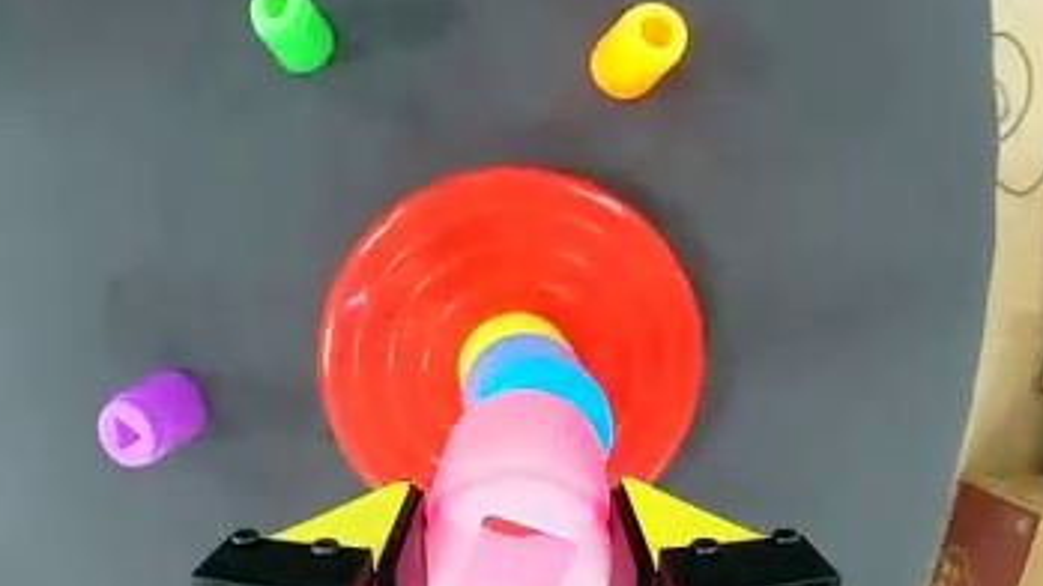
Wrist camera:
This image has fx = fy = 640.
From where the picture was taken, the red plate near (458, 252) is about 26.3 centimeters away.
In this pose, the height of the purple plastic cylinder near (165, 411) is 5.6 centimeters.
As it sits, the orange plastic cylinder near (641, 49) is 5.1 centimeters tall.
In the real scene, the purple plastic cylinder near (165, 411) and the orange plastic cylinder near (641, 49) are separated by 25.1 centimeters, point to point.
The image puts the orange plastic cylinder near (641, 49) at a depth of 23.9 centimeters.
